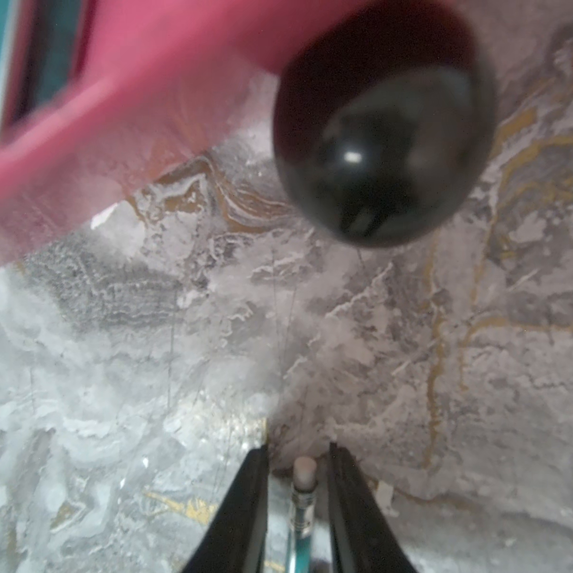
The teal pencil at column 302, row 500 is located 14 mm from the end effector's fingertips.
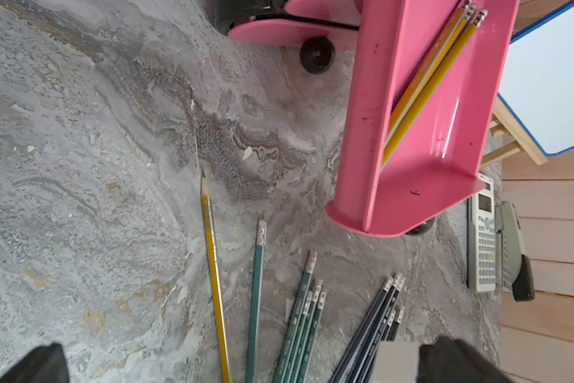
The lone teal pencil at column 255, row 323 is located 224 mm from the end effector's fingertips.
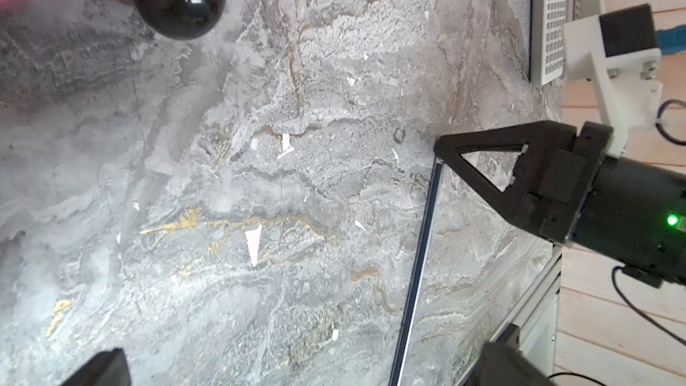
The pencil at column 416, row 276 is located 220 mm from the end effector's fingertips.
